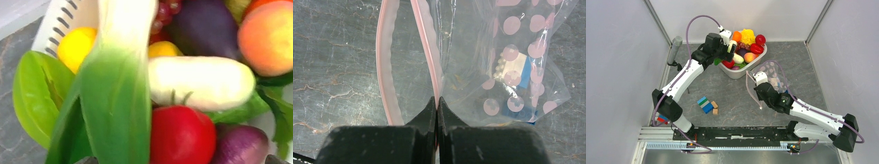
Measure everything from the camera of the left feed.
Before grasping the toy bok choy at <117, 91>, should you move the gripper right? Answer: Nope
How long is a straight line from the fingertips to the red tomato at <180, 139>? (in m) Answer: Around 0.108 m
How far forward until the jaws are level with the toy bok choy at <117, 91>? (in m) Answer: Around 0.075 m
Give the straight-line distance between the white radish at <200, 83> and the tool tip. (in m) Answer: Around 0.145 m
